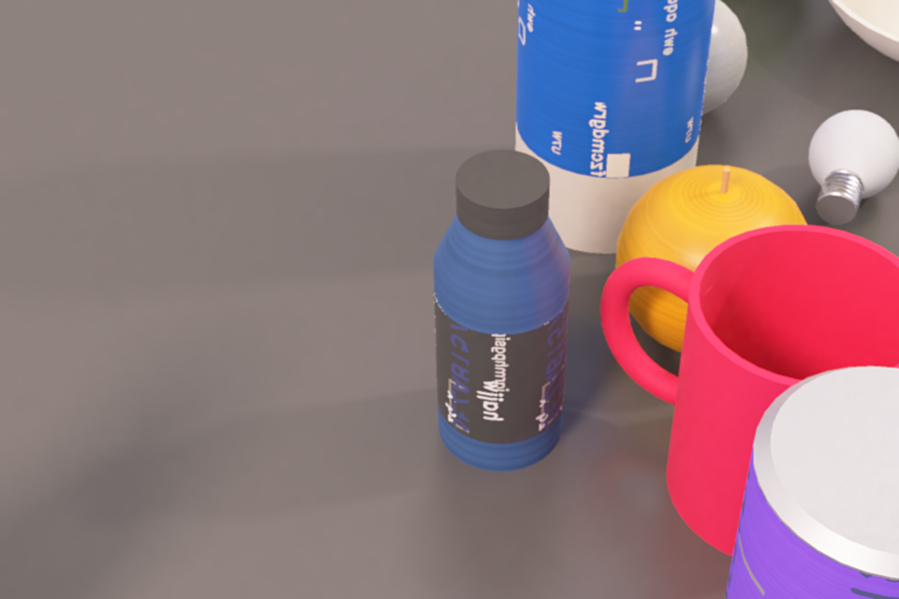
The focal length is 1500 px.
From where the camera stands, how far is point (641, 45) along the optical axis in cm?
55.3

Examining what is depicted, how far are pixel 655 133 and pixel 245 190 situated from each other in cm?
18.5

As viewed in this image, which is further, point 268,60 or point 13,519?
point 268,60

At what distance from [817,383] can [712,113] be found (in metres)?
0.298

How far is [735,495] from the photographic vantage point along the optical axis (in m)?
0.489

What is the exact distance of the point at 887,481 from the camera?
1.279 ft

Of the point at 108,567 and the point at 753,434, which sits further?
the point at 108,567

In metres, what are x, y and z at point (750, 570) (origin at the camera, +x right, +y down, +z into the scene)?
(0.083, 0.075, 0.414)

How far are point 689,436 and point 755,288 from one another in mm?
59

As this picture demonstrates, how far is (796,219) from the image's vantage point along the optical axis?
54.7 cm

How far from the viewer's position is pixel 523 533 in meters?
0.517

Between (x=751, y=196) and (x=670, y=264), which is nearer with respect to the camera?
(x=670, y=264)

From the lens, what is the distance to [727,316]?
518mm

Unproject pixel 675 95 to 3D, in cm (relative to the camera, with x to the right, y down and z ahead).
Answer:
(8.7, -7.8, 57.6)

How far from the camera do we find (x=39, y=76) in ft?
2.374

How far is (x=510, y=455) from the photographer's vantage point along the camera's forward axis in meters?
0.532

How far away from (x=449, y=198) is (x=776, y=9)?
221 millimetres
